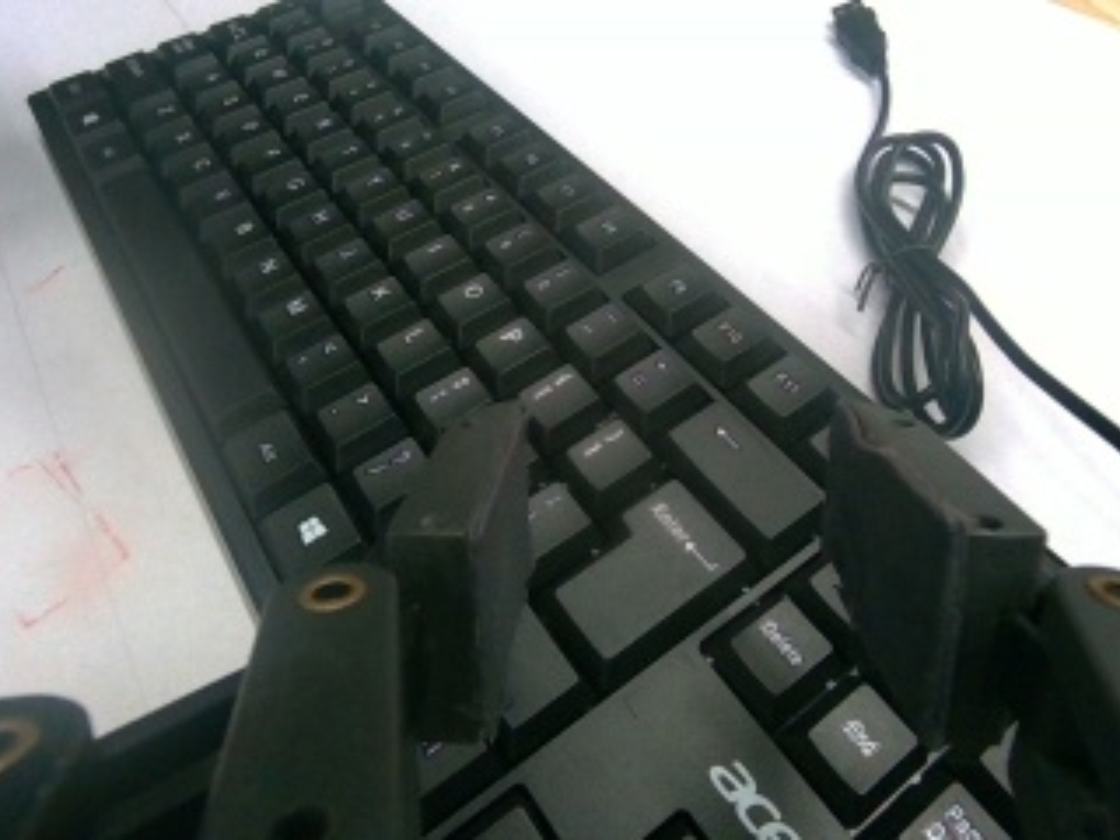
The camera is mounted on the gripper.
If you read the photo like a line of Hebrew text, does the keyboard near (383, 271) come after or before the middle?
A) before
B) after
B
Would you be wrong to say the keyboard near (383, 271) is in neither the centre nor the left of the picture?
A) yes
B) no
A
